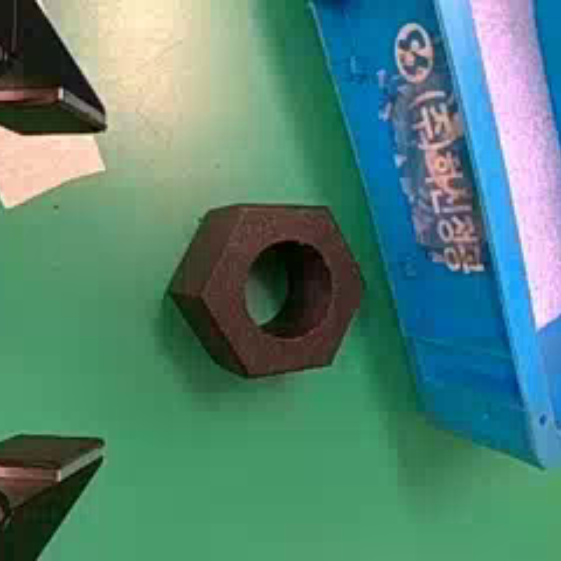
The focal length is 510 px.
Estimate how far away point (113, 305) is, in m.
0.260
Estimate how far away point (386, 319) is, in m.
0.356
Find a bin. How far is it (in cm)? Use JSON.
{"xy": [492, 211], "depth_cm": 25.6}
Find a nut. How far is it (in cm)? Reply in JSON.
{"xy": [223, 262], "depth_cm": 23.8}
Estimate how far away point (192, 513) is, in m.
0.287
